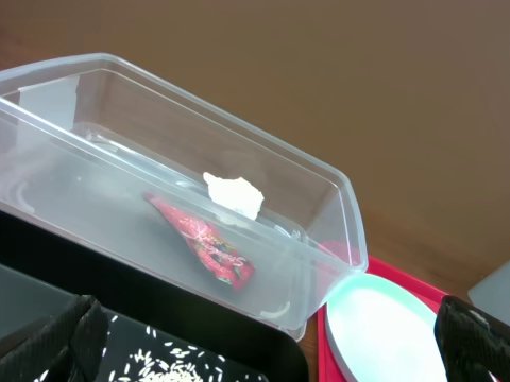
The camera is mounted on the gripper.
I want to know the distance between the gripper fingertips and the red tray at pixel (326, 362).
I'd put it at 249mm.

if the hand moves 200mm straight ahead, does it still fall short of the white tissue
(Y/N)
Y.

How far ahead of your fingertips is the red snack wrapper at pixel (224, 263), counting only the way the gripper faces?
That'd be 156mm.

What's the remaining forward stroke to the black tray at pixel (33, 268)?
Approximately 124mm.

Does the end effector need a leftward or rightward shift to align with the black tray at pixel (33, 268)?
That's left.

Compute the lateral displacement of the red snack wrapper from the center of the fingertips.
That's 38mm left.

How far is the white tissue displaced sideways from the gripper fingers?
41mm left, approximately.

